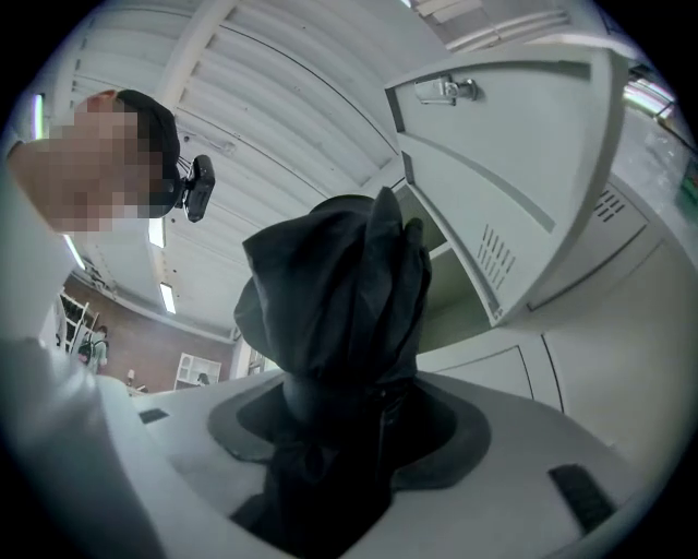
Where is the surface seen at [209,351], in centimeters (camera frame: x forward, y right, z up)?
(305.5, -327.1, -161.9)

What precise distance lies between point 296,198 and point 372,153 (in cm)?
80.0

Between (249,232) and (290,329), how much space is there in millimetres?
2005

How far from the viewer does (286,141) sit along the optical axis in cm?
102.7

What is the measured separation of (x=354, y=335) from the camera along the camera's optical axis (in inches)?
2.64

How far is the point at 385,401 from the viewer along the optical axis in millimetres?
73

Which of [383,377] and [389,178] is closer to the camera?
[383,377]

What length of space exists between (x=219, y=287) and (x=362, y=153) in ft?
9.167

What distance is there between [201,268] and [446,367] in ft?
9.551

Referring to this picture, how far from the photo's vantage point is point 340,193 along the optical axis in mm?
1460

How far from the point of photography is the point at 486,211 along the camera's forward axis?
0.462 feet

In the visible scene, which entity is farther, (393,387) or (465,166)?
(465,166)

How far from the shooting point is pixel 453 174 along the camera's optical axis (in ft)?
0.591

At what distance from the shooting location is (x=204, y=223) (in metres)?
1.440

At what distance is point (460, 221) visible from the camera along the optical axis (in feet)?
0.717

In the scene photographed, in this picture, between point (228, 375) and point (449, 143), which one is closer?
point (449, 143)

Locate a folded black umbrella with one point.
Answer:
(333,278)

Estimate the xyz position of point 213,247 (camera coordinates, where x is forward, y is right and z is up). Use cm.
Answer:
(171.7, -170.5, 44.3)
